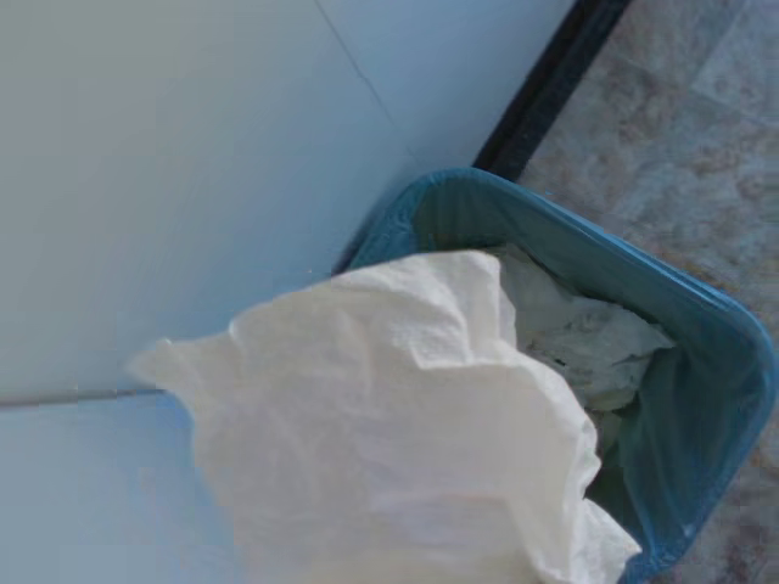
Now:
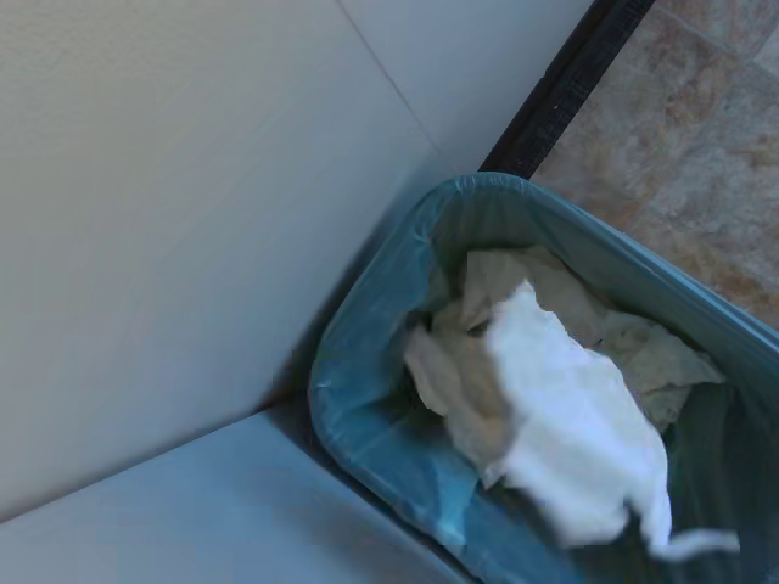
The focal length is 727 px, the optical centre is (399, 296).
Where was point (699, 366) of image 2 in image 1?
[653, 335]
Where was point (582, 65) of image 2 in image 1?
[545, 98]
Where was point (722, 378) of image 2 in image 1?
[673, 343]
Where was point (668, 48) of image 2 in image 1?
[618, 81]
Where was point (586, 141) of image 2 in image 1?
[553, 162]
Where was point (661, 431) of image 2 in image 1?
[628, 398]
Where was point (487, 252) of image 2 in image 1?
[467, 250]
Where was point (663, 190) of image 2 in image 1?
[623, 200]
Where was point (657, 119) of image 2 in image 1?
[613, 140]
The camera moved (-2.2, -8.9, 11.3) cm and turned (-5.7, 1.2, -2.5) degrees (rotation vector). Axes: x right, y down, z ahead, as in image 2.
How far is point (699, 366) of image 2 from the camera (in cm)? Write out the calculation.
Same point in image 1: (653, 335)
Lens distortion: small
Corrected for the turn = (653, 335) rotated by (5.7, -1.2, 2.5) degrees = (635, 273)
Disparity in y = 273 - 366 = -93 px
Pixels from centre = 273 - 296 = -23 px
Depth = (focal length * move down - pixels from centre * move ahead) / disparity = (727 * (-8.9) - (-23) * 11.3) / (-93) = (-6470.3 - (-259.9)) / (-93) = -6210.4 / (-93) = 66.8 cm
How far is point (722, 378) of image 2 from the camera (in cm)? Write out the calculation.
Same point in image 1: (673, 343)
Lens distortion: small
Corrected for the turn = (673, 343) rotated by (5.7, -1.2, 2.5) degrees = (654, 282)
Disparity in y = 282 - 378 = -96 px
Pixels from centre = 282 - 296 = -14 px
Depth = (focal length * move down - pixels from centre * move ahead) / disparity = (727 * (-8.9) - (-14) * 11.3) / (-96) = (-6470.3 - (-158.2)) / (-96) = -6312.1 / (-96) = 65.8 cm
